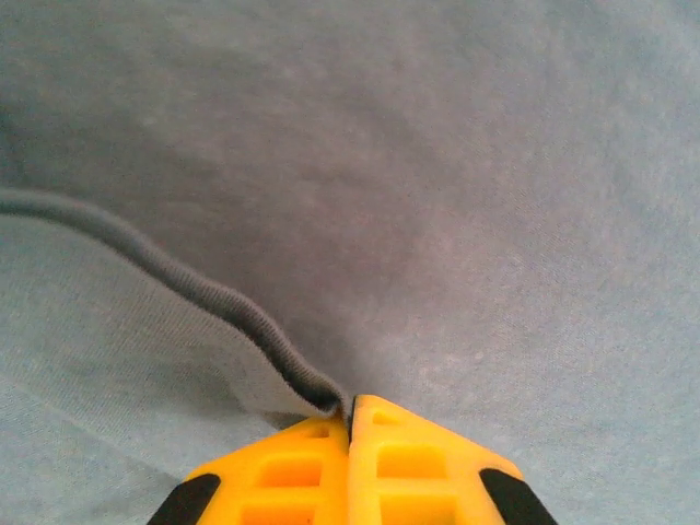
| lens-to-spot at (279, 325) distance | 11.8 centimetres |
| distance from the spot at (279, 325) to the spot at (439, 130) | 6.7 centimetres |
| the spot at (439, 130) distance to camera | 11.0 centimetres |
| true distance the spot at (363, 135) to the spot at (74, 263) | 7.5 centimetres |
| range to the spot at (34, 353) | 10.2 centimetres |
